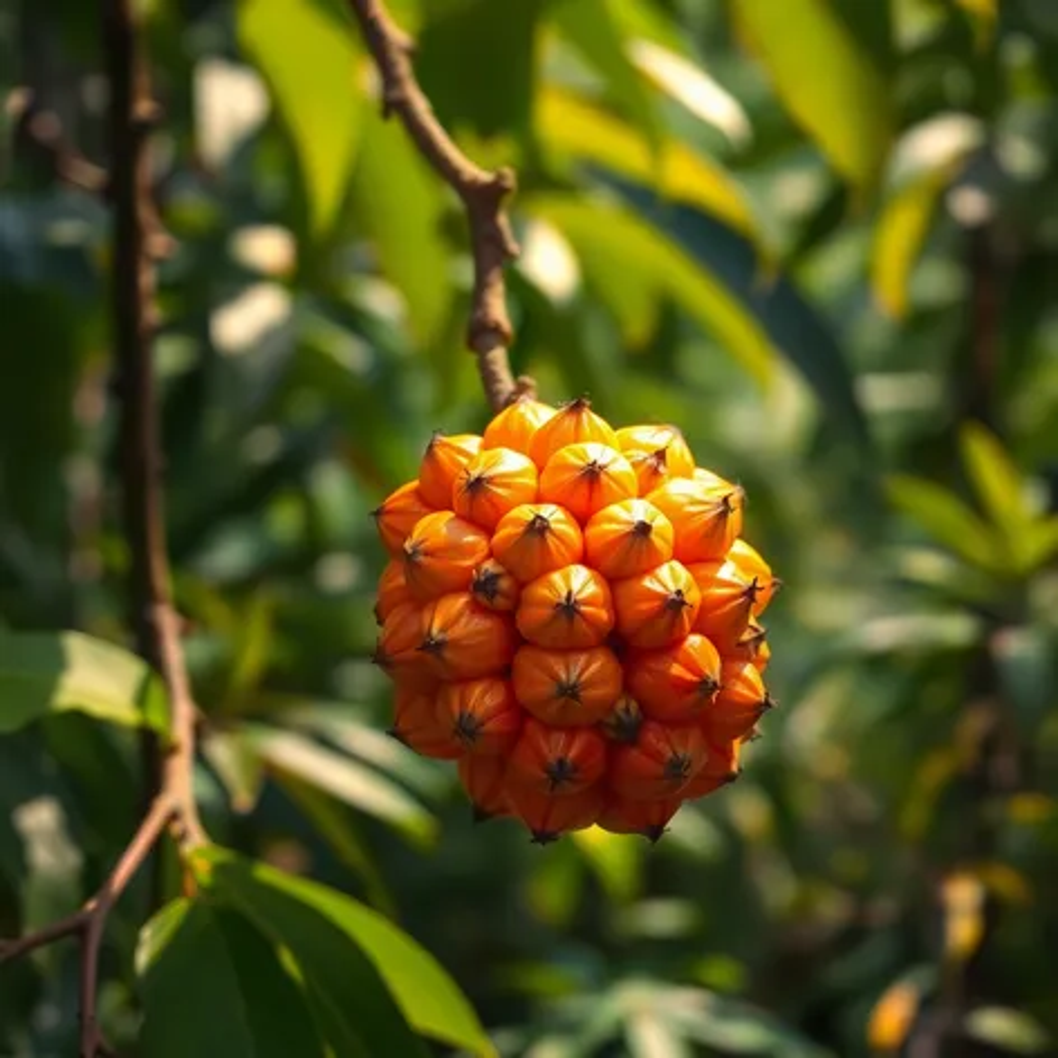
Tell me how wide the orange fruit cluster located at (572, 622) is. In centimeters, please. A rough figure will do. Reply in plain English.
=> The real-world width of the orange fruit cluster located at (572, 622) is close to 8 cm.
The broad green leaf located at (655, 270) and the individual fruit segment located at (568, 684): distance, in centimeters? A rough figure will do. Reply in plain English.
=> The distance from the broad green leaf located at (655, 270) to the individual fruit segment located at (568, 684) is 34 cm.
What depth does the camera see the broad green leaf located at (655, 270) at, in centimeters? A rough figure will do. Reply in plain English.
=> In this image, the depth of the broad green leaf located at (655, 270) is roughly 78 cm.
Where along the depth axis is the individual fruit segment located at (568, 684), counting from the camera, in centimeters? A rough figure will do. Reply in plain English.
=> In this image, the depth of the individual fruit segment located at (568, 684) is roughly 46 cm.
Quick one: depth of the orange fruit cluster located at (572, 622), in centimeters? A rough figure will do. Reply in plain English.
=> Seen from the camera, the orange fruit cluster located at (572, 622) lies at a depth of 46 cm.
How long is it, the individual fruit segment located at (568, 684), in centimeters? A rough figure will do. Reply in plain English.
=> The physical length of the individual fruit segment located at (568, 684) comes to roughly 2 cm.
